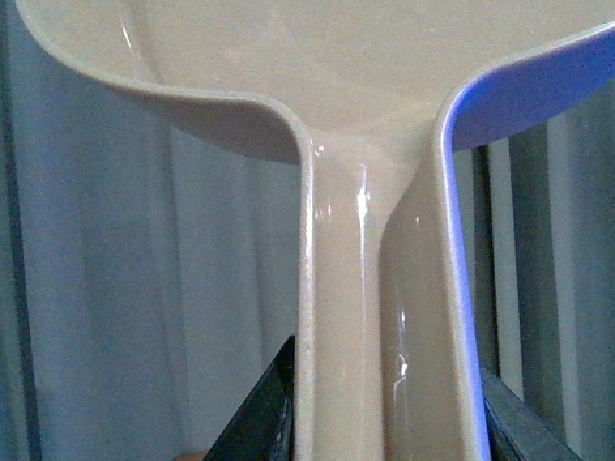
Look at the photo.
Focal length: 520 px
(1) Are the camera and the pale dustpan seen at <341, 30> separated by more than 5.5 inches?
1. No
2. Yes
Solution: 2. Yes
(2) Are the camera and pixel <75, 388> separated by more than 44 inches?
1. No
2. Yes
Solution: 1. No
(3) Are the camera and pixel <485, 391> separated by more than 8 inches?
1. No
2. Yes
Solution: 1. No
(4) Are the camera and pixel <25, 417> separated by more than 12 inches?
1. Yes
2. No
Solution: 1. Yes
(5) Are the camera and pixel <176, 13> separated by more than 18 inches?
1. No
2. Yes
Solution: 1. No
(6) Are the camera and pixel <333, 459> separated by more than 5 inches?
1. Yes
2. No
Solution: 2. No
